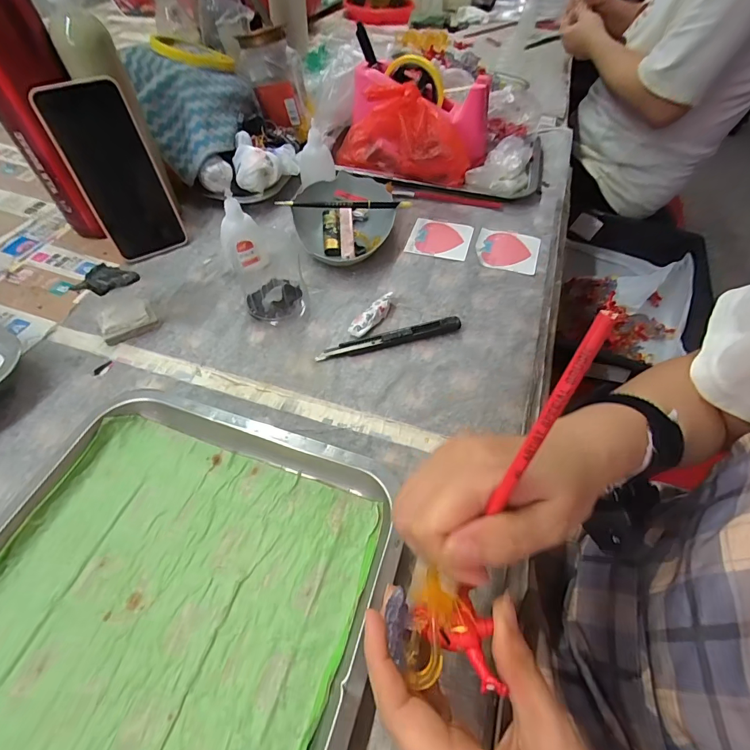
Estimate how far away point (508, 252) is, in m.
0.48
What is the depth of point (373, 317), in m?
0.40
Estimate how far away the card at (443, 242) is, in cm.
49.5
